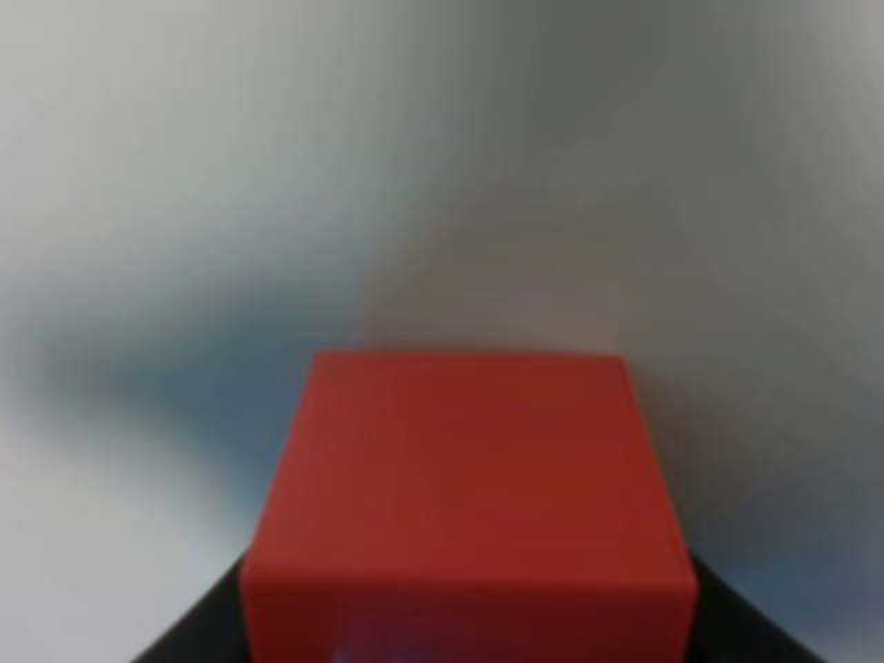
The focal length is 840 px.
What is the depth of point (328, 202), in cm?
9.9
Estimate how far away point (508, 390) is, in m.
0.099
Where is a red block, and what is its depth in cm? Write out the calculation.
Position in the image: (467, 510)
Endpoints: (265, 507), (670, 507)
Size in the image = 670 − 265 = 405 px
Actual size ≈ 4.0 cm
Distance from the camera = focal length × actual size ÷ size in the image = 840 × 4.0 ÷ 405 = 8.3 cm
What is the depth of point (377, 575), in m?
0.076
